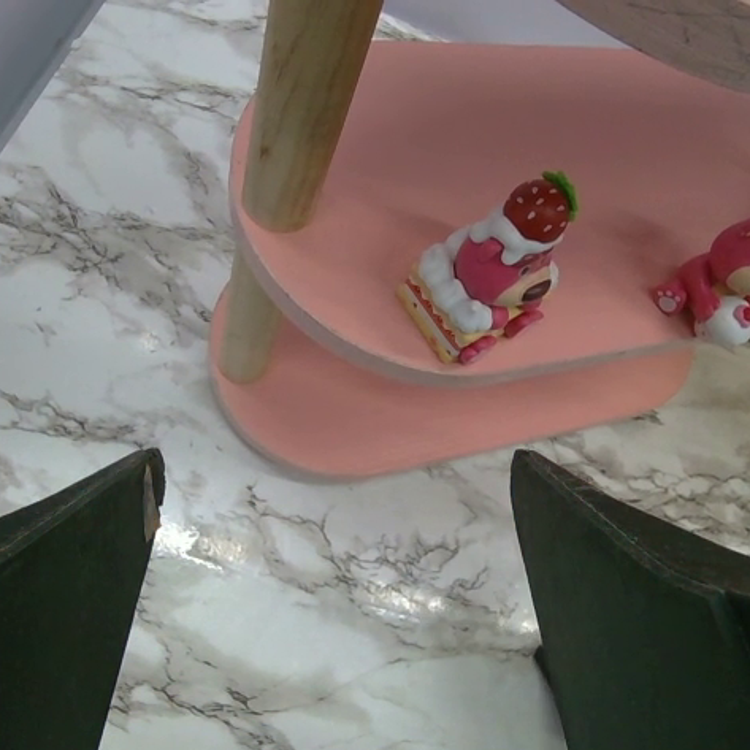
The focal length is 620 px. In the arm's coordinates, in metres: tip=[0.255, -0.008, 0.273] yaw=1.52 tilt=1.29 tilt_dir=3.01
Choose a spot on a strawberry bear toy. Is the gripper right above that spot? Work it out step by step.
Strawberry bear toy: pixel (492, 270)
Going straight down, the gripper lands at: (237, 580)
Gap right in the image ≈ 0.058 m
Gap up in the image ≈ 0.078 m
Image right, in the arm's axes = (cos(yaw), sin(yaw)) = (cos(1.52), sin(1.52)) = (0.051, 0.999)
Image up, in the arm's axes = (-sin(yaw), cos(yaw)) = (-0.999, 0.051)
Move = gap right × image right + gap up × image up = 0.058 × (0.051, 0.999) + 0.078 × (-0.999, 0.051) = (-0.075, 0.062) m
New position = tip + move = (0.255, -0.008) + (-0.075, 0.062) = (0.180, 0.054) m
Distance to move = √((-0.075)² + 0.062²) = 0.097 m
Lined up (within 0.02 m)? 0.097 ≥ 0.02, so no
